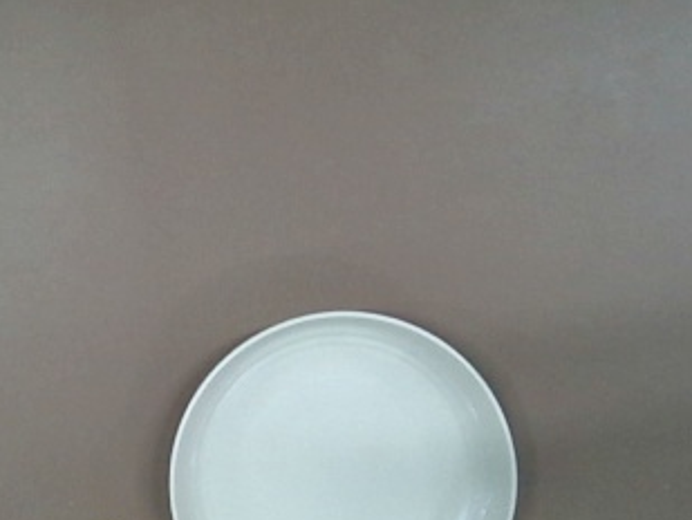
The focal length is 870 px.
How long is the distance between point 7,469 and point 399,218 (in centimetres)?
27.7

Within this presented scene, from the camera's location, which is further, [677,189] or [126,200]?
[677,189]

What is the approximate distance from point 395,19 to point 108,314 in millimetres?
241

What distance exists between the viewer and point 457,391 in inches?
20.14

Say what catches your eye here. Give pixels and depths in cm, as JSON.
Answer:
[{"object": "beige plate", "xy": [343, 480], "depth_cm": 51.3}]

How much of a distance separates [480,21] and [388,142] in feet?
0.289

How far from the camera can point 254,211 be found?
0.508m

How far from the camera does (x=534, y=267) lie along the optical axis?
52.7 cm

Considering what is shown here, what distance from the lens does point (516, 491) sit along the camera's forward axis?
529 mm

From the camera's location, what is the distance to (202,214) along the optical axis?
1.654 ft

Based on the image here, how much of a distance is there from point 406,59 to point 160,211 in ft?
0.554

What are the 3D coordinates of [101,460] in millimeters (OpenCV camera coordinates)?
(-145, 119, 500)

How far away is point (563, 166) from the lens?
52.8cm

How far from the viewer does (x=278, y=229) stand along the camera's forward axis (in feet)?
1.672

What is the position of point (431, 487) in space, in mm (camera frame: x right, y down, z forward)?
(49, 134, 518)

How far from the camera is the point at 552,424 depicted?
0.530 metres

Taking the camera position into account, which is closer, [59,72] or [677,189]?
[59,72]
